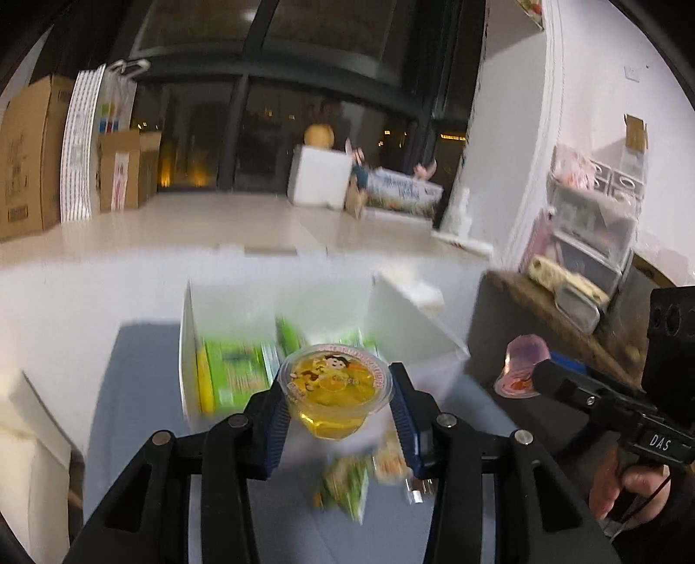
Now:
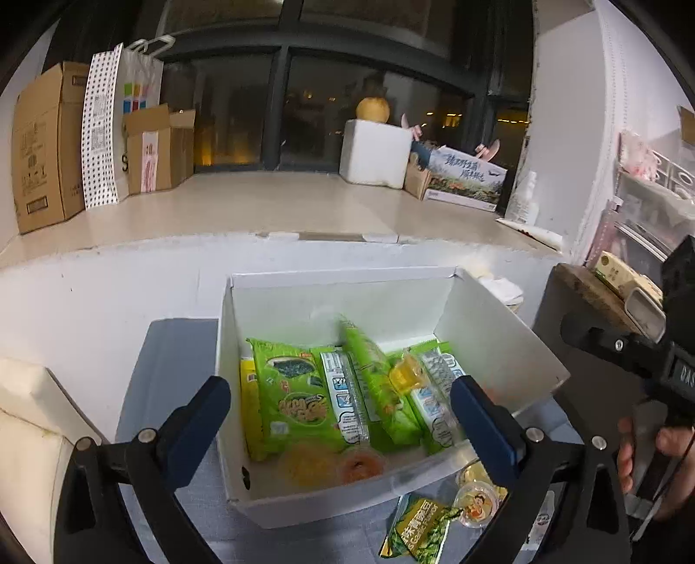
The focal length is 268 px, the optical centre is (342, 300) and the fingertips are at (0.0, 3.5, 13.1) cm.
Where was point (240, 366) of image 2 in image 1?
[196, 357]
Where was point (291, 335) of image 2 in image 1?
[237, 331]
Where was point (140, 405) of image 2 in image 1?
[113, 399]
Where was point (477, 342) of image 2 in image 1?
[396, 336]
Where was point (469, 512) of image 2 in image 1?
[386, 467]
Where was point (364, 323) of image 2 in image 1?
[297, 321]
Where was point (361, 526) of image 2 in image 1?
[296, 481]
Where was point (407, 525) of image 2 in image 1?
[333, 479]
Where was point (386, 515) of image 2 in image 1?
[316, 471]
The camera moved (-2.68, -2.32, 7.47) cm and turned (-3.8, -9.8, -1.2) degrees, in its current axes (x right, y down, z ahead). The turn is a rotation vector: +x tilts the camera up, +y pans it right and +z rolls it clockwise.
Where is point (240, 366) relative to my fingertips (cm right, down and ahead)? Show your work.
In image 1: (196, 357)
Lens distortion: large, but it has little effect on this depth
With the camera's turn undone = (196, 357) rotated by (3.8, 9.8, 1.2) degrees = (251, 333)
Parallax in y = 333 - 366 = -33 px
Pixels from centre = 333 - 300 = 33 px
Depth = (focal length * move down - pixels from centre * move ahead) / parallax = (268 * (-2.32) - 33 * 7.47) / (-33) = (-621.76 - 246.51) / (-33) = -868.27 / (-33) = 26.3 cm
Right of the camera: about -10.8 cm
Down from the camera: about 7.0 cm
From the fingertips = (right, down, depth) - fingertips = (-10.8, 7.0, 26.3) - (0.0, 3.5, 13.1) = (-10.8, 3.5, 13.2) cm
Between the fingers? no
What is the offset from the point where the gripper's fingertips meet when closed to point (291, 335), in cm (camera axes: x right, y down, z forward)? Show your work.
In image 1: (237, 331)
Lens distortion: too large to triangulate
Estimated depth: about 30.4 cm
Right of the camera = (x - centre x) * depth / focal length = (291 - 342) * 30.4 / 268 = -5.8 cm
Down from the camera = (y - centre y) * depth / focal length = (335 - 300) * 30.4 / 268 = 4.0 cm
From the fingertips = (right, down, depth) - fingertips = (-5.8, 4.0, 30.4) - (0.0, 3.5, 13.1) = (-5.8, 0.5, 17.3) cm
Between the fingers? no
